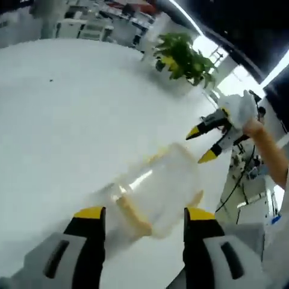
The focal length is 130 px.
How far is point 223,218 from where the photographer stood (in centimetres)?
156.9

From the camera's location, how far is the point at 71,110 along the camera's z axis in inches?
9.99

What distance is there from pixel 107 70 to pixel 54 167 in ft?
1.431

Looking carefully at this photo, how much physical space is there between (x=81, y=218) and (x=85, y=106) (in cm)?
27.6

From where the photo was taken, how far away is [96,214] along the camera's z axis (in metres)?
0.082

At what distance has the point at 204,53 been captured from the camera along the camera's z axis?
3561mm

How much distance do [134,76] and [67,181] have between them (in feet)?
1.731

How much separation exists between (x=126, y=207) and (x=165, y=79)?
66.6cm

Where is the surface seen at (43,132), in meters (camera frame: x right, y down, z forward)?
(-0.197, -0.027, 0.190)

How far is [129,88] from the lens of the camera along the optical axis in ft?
1.444

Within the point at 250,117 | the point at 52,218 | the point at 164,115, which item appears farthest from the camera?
the point at 164,115

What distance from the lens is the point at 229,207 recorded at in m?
1.812

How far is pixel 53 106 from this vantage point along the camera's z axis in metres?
0.229

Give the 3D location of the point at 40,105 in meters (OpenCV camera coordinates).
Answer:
(-0.241, -0.093, 0.209)

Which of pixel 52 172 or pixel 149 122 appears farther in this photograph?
pixel 149 122

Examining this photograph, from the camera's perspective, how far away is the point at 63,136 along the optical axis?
0.211 meters

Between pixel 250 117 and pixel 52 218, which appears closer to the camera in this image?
pixel 52 218
